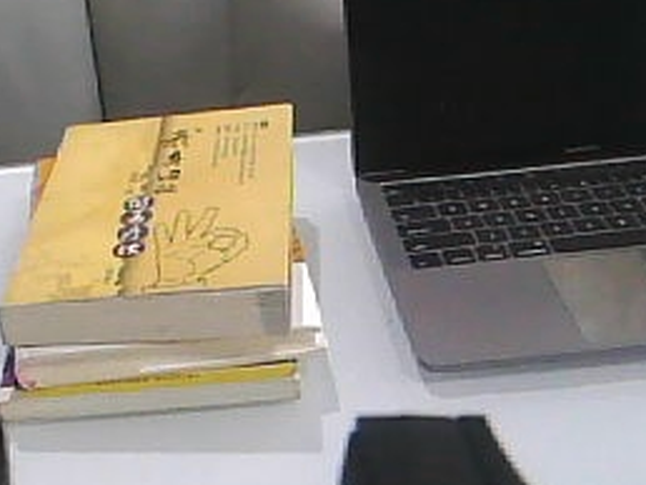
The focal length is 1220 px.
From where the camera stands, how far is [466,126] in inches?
31.69

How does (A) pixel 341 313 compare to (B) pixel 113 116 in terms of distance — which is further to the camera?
(B) pixel 113 116

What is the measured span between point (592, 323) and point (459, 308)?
0.067 meters

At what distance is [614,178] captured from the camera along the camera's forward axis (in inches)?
31.14

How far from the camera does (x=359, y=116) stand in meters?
0.793

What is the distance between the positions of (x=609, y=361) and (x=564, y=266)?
0.080m

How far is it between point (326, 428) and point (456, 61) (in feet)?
0.945

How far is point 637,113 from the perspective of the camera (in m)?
0.817

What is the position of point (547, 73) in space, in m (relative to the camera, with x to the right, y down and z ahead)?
(0.141, -0.108, 0.800)

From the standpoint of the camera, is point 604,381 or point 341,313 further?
point 341,313

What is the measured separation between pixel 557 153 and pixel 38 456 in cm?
40.1

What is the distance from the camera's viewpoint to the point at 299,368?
0.645 metres

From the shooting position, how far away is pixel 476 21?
30.74 inches

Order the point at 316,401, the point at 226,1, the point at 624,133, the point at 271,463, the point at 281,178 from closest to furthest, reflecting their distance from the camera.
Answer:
the point at 271,463 → the point at 316,401 → the point at 281,178 → the point at 624,133 → the point at 226,1

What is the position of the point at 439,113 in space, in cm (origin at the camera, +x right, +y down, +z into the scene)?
(7.4, -8.3, 80.0)

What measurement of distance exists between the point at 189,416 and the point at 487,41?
32.2 cm

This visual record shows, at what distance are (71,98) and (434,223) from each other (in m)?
0.496

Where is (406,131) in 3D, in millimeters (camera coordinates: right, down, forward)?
(54, -72, 801)

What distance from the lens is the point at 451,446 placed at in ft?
0.356

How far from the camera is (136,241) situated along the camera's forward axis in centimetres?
63.8

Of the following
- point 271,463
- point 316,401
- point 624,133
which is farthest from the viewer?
point 624,133

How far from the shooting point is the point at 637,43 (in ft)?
2.626
